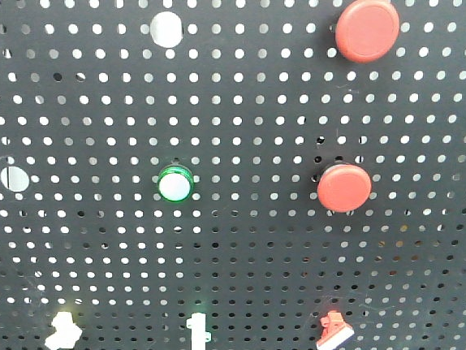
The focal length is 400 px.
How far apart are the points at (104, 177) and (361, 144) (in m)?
0.201
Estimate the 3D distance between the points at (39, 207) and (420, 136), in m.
0.305
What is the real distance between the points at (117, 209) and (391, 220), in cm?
22.9
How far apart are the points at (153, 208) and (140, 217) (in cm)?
1.4
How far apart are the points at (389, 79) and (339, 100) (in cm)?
3.6
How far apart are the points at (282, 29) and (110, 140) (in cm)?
14.5
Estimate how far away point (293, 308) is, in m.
0.374
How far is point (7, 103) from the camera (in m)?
0.291
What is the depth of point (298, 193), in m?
0.320
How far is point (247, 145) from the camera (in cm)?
30.3
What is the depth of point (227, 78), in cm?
28.2
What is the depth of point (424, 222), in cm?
33.6
